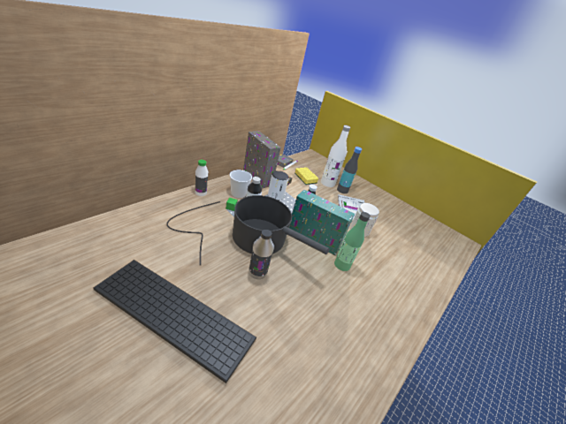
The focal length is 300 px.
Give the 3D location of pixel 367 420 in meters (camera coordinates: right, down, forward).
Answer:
(0.192, 0.474, 0.681)

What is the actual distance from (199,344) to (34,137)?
848 mm

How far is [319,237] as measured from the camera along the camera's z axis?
1093 millimetres

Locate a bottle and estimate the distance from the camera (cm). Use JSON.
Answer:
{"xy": [201, 178], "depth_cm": 117.4}

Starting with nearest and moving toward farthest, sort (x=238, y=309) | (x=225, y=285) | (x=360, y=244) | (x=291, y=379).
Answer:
(x=291, y=379)
(x=238, y=309)
(x=225, y=285)
(x=360, y=244)

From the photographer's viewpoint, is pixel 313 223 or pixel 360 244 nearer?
pixel 360 244

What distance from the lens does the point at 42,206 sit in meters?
1.086

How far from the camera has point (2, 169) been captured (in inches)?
36.99

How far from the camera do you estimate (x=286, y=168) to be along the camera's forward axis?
1.543 meters

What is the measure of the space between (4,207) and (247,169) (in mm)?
889

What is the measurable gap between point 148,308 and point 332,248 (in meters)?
0.626

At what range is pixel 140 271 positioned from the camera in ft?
2.804

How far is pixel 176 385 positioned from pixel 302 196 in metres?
0.668

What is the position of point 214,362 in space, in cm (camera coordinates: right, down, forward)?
(-16.0, 35.2, 69.7)

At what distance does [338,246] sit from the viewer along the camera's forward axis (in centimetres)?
107.2

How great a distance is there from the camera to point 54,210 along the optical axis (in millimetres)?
1124

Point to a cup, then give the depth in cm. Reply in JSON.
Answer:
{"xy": [240, 186], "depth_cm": 122.1}

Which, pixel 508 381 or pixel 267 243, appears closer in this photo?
pixel 267 243

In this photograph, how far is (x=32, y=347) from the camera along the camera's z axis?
2.169ft
